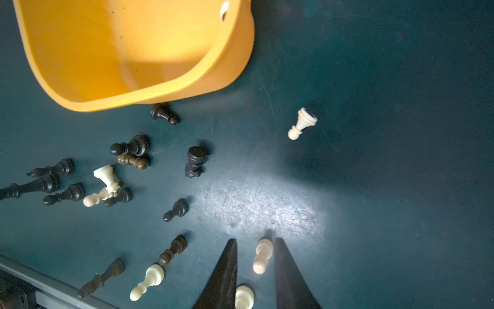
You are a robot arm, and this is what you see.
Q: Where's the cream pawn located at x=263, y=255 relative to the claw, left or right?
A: Right.
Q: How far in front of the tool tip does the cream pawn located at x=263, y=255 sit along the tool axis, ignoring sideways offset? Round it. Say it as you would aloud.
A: Four centimetres.
